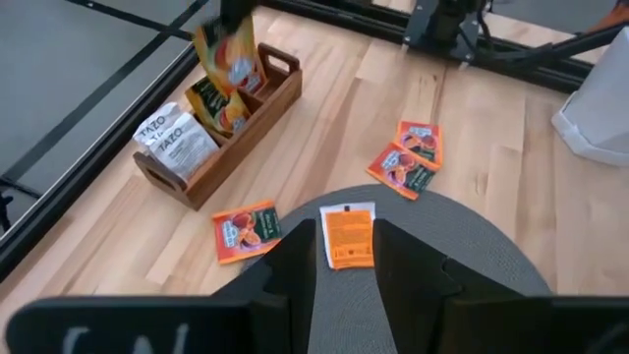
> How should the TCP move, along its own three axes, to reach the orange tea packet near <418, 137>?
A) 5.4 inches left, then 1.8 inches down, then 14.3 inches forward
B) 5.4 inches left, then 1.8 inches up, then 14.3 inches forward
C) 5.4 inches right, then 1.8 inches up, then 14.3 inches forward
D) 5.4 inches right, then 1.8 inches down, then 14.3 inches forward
D)
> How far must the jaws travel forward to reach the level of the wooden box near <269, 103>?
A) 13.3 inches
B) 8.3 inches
A)
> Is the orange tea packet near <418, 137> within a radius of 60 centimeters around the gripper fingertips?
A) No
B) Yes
B)
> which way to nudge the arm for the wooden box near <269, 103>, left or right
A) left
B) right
A)
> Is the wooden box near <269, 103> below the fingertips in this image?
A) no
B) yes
A)
